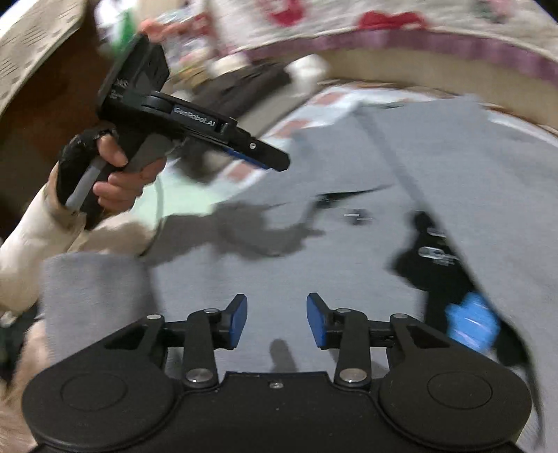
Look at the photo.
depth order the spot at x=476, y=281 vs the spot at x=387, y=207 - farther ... spot at x=387, y=207
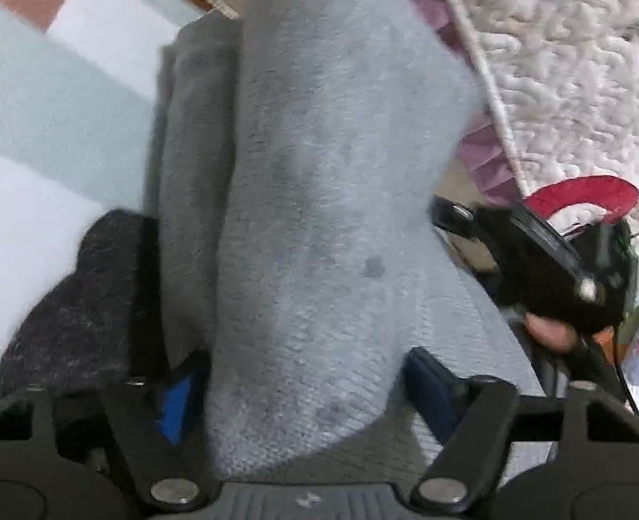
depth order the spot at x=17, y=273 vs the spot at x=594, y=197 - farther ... spot at x=594, y=197
